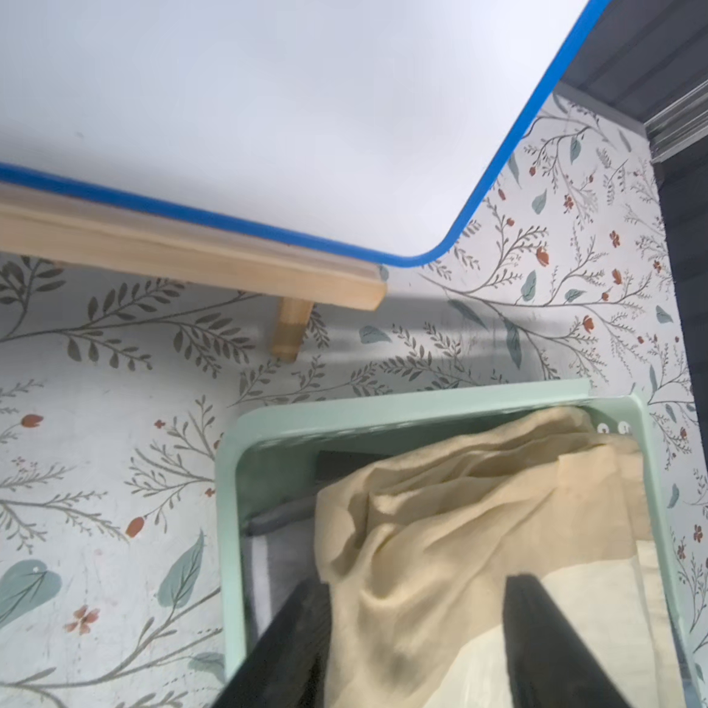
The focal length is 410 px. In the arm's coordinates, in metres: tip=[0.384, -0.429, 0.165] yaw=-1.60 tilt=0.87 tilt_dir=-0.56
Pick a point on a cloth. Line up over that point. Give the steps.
Cloth: at (524, 498)
Going straight down, the gripper lands at: (317, 550)
Gap right in the image ≈ 0.104 m
Gap up in the image ≈ 0.015 m
Image right, in the arm's axes = (cos(yaw), sin(yaw)) = (cos(-1.60), sin(-1.60)) = (-0.029, -1.000)
Image up, in the arm's axes = (-sin(yaw), cos(yaw)) = (1.000, -0.029)
Move = gap right · image right + gap up · image up = 0.104 · (-0.029, -1.000) + 0.015 · (1.000, -0.029) = (0.012, -0.104) m
Target = tip + move = (0.384, -0.429) + (0.012, -0.104) = (0.396, -0.533) m
Distance to move = √(0.012² + (-0.104)²) = 0.105 m
Lined up before moving (within 0.02 m)? 0.105 ≥ 0.02, so no
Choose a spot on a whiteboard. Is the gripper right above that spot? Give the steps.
Whiteboard: at (305, 123)
Going straight down, the gripper lands at: (317, 550)
Gap right in the image ≈ -0.028 m
Gap up in the image ≈ 0.126 m
Image right, in the arm's axes = (cos(yaw), sin(yaw)) = (cos(-1.60), sin(-1.60)) = (-0.029, -1.000)
Image up, in the arm's axes = (-sin(yaw), cos(yaw)) = (1.000, -0.029)
Move = gap right · image right + gap up · image up = -0.028 · (-0.029, -1.000) + 0.126 · (1.000, -0.029) = (0.127, 0.024) m
Target = tip + move = (0.384, -0.429) + (0.127, 0.024) = (0.511, -0.405) m
Distance to move = √(0.127² + 0.024²) = 0.129 m
Lined up (within 0.02 m)? 0.129 ≥ 0.02, so no
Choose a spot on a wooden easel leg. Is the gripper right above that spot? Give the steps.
Wooden easel leg: at (285, 323)
Going straight down, the gripper lands at: (317, 550)
Gap right in the image ≈ -0.009 m
Gap up in the image ≈ 0.096 m
Image right, in the arm's axes = (cos(yaw), sin(yaw)) = (cos(-1.60), sin(-1.60)) = (-0.029, -1.000)
Image up, in the arm's axes = (-sin(yaw), cos(yaw)) = (1.000, -0.029)
Move = gap right · image right + gap up · image up = -0.009 · (-0.029, -1.000) + 0.096 · (1.000, -0.029) = (0.096, 0.006) m
Target = tip + move = (0.384, -0.429) + (0.096, 0.006) = (0.480, -0.423) m
Distance to move = √(0.096² + 0.006²) = 0.096 m
Lined up (within 0.02 m)? 0.096 ≥ 0.02, so no
